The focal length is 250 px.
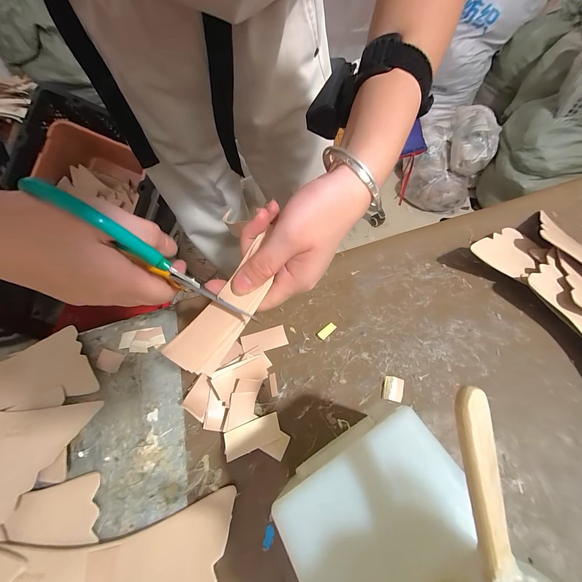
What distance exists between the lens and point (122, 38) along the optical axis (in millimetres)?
296

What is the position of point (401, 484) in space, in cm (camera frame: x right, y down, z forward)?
(5.7, 10.0, 13.1)

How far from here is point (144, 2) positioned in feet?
0.90

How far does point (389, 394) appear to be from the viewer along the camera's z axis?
0.25 m

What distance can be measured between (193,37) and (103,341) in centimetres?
37.9

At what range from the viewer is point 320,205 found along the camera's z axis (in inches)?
6.68

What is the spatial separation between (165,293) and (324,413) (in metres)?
0.19

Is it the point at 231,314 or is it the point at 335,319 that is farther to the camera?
the point at 335,319

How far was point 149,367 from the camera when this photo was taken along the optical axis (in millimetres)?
286

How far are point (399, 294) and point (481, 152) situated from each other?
128.5cm

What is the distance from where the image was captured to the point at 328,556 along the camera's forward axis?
0.388ft

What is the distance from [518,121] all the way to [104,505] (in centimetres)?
168.6

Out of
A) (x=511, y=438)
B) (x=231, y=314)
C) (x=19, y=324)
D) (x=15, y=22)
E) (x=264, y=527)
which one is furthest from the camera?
(x=15, y=22)

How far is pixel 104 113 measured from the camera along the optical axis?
0.74 meters

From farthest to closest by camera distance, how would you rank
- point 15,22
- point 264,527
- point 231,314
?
1. point 15,22
2. point 264,527
3. point 231,314

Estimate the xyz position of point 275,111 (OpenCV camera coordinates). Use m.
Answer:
(-0.025, -0.297, 0.420)

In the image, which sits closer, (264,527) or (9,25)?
(264,527)

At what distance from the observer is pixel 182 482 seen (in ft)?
0.78

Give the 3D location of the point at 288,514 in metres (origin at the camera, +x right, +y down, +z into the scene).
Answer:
(-0.001, 0.115, 0.131)

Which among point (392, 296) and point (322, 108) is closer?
point (322, 108)

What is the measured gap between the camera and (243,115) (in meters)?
0.41

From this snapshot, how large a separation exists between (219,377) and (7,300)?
971mm

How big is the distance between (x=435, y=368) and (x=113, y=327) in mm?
375
